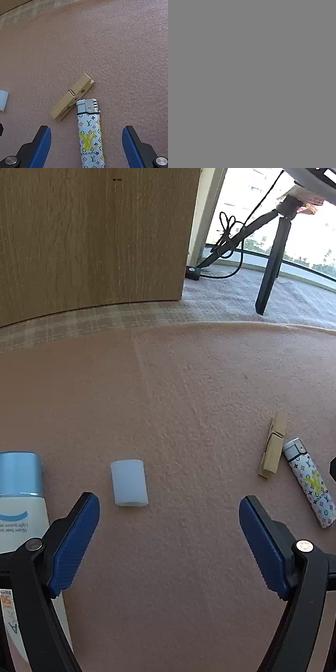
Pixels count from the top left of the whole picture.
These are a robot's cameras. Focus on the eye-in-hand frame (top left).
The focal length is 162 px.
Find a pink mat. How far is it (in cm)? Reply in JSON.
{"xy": [138, 52], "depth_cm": 16.8}
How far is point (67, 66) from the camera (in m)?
0.197
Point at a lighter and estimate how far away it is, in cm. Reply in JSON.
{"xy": [91, 139], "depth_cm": 15.0}
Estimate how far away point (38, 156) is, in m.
0.084
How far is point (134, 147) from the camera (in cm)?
8.8
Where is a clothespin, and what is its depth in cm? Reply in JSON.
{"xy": [72, 100], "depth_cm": 17.1}
